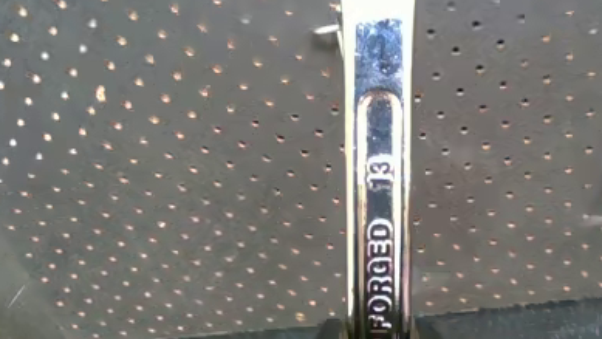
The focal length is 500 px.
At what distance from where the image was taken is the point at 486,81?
0.29 m

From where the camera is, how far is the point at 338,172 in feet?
1.10

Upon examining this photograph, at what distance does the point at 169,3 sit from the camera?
0.30m

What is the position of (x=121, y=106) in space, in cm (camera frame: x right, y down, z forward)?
(-11.3, -4.1, 33.8)

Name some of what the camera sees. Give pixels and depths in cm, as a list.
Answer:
- wrench (379,197): 8.5 cm

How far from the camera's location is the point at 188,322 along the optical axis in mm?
430

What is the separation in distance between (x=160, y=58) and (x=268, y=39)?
0.226ft

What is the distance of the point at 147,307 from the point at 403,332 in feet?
1.24

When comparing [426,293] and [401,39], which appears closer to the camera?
[401,39]

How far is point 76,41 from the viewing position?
0.32 metres

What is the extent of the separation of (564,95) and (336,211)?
0.17m

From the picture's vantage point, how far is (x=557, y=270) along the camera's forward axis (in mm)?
347

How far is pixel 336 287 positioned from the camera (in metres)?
0.39

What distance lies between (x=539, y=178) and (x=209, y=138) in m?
0.22

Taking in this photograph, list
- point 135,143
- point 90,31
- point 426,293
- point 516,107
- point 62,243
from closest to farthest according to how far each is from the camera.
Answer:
point 516,107
point 90,31
point 135,143
point 426,293
point 62,243

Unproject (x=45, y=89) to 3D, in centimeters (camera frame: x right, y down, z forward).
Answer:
(-16.1, -5.1, 34.1)

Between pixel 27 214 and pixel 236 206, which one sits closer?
pixel 236 206

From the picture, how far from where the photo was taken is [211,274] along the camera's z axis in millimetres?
399
